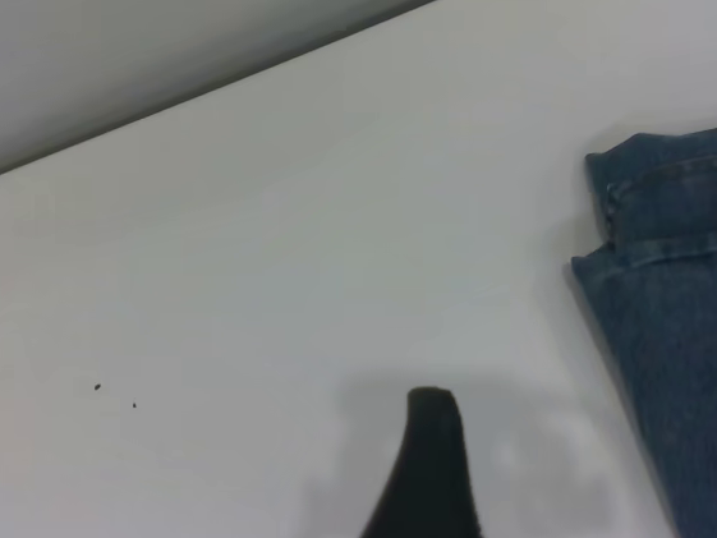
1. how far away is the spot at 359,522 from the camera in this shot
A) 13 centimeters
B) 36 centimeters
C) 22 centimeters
B)
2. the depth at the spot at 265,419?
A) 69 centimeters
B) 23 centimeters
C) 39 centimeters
C)
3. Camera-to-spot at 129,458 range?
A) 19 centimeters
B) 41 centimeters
B)
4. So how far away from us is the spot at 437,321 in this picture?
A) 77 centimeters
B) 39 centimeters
B)
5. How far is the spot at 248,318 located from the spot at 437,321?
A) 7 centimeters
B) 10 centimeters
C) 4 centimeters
B)
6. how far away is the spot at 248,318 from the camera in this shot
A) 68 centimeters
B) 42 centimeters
B)
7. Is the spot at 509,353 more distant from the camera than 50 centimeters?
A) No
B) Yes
A)
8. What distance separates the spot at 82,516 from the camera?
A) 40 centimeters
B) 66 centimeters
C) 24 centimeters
A)
